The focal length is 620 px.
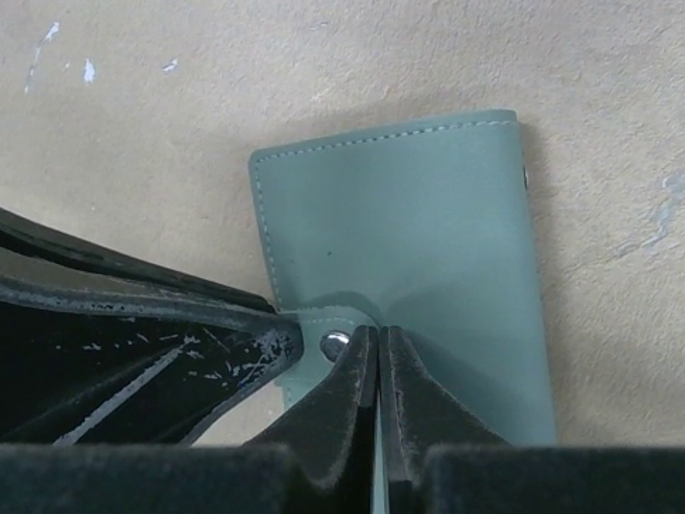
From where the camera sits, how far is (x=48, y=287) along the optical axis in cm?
11.1

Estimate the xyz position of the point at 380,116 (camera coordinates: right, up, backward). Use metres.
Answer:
(0.010, 0.037, -0.165)

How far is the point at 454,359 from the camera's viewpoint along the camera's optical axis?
14.7 cm

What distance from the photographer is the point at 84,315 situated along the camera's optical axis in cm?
12.2

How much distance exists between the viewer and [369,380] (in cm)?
10.7

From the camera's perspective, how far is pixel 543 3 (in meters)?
0.14

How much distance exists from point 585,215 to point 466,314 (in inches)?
1.45

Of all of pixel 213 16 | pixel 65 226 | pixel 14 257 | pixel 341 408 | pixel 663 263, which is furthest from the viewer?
pixel 65 226

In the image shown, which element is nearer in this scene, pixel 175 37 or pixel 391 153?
pixel 391 153

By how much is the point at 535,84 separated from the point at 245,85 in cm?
8.5

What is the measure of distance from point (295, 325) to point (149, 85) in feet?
0.32

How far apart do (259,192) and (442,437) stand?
0.333 feet

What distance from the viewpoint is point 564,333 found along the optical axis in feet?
0.49

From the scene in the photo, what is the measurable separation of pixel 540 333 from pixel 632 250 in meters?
0.03

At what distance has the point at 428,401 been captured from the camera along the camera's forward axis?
0.10m

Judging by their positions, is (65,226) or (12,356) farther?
(65,226)

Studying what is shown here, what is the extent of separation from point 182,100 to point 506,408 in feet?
0.44

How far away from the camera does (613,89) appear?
0.446 ft

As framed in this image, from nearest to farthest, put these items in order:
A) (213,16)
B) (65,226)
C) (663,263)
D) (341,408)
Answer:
1. (341,408)
2. (663,263)
3. (213,16)
4. (65,226)

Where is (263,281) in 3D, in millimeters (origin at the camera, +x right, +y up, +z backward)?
(-24, -8, -192)

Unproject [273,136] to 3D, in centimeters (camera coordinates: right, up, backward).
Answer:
(-2.0, 3.5, -18.3)

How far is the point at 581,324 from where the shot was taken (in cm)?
14.7
